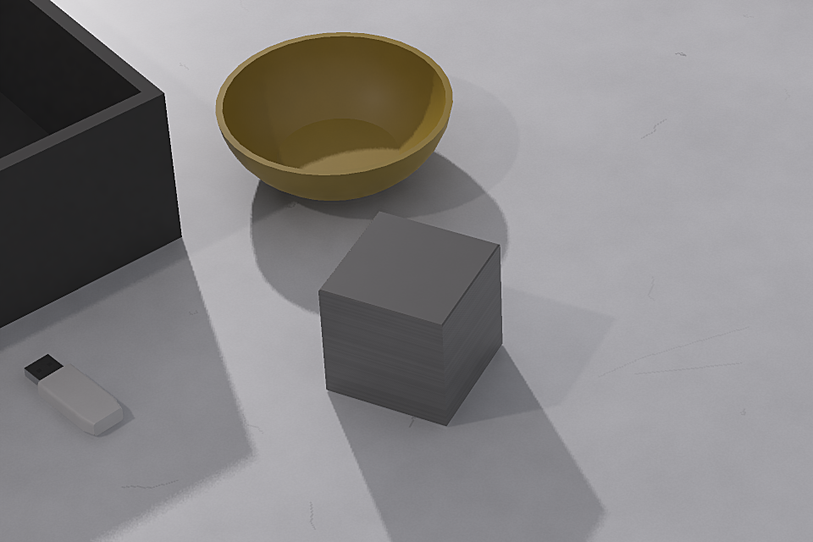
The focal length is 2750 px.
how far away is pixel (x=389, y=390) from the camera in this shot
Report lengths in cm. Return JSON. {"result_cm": 106.0}
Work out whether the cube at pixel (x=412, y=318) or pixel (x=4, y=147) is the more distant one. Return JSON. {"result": "pixel (x=4, y=147)"}
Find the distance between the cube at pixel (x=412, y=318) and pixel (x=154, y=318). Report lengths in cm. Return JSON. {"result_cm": 13.4}
